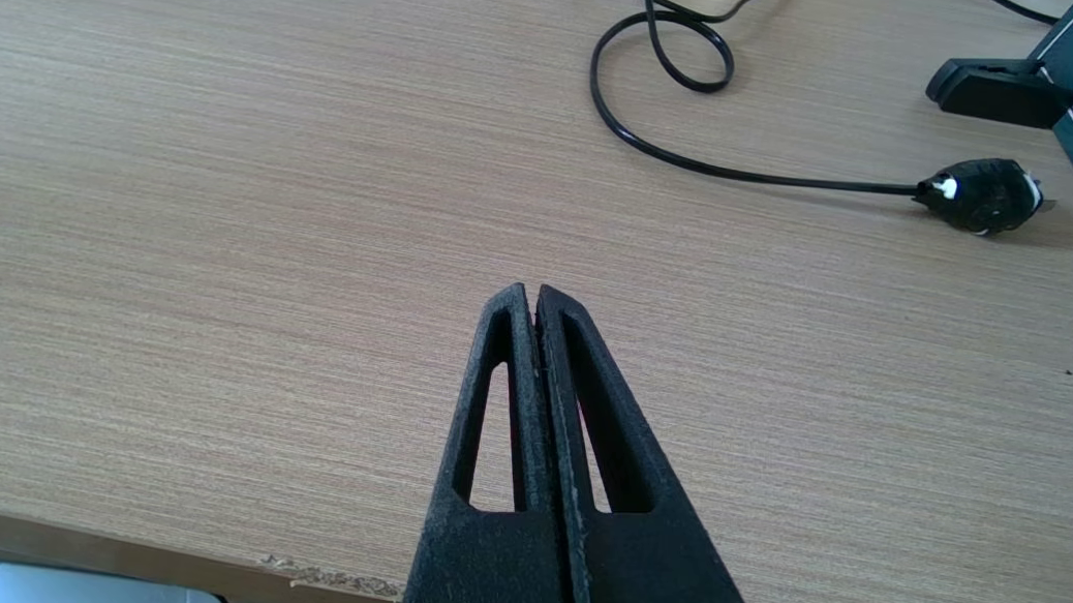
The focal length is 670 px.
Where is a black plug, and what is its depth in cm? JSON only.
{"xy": [981, 191], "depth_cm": 28.6}
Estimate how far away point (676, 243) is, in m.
0.278
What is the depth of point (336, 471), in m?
0.201
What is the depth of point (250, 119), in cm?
29.9
